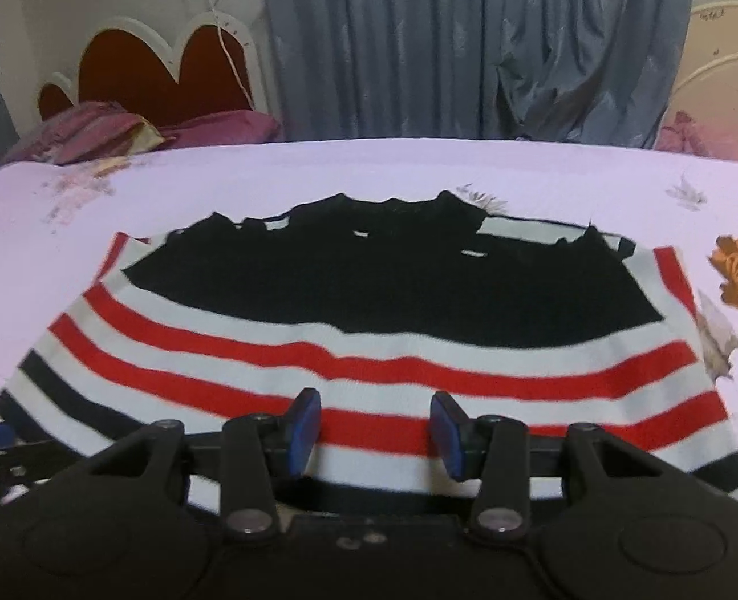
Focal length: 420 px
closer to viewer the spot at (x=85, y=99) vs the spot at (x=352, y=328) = the spot at (x=352, y=328)
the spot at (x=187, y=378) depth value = 8.9 in
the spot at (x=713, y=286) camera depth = 9.9 in
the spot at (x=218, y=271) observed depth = 11.7 in
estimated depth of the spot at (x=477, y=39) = 46.4 in
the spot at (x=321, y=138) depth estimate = 59.9 in
